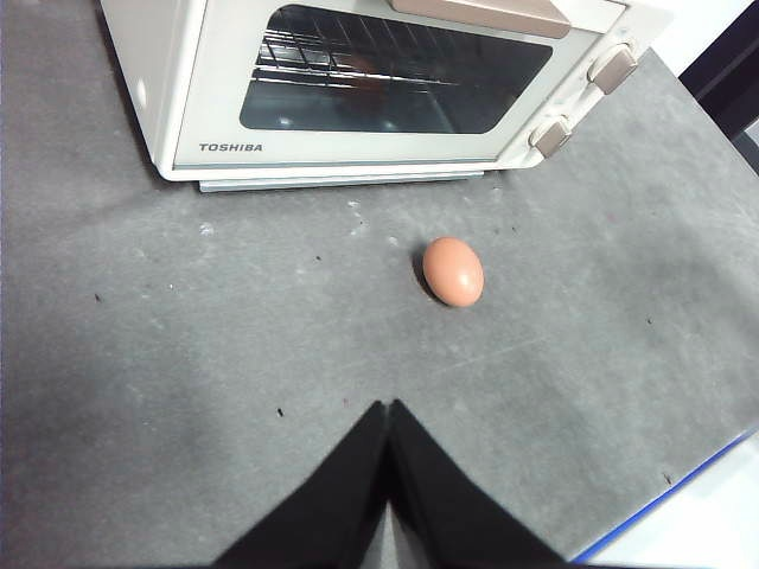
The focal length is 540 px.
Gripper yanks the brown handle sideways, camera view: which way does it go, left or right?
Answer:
left
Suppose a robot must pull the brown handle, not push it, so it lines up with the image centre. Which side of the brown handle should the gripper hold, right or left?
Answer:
left
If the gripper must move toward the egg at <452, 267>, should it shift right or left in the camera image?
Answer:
right
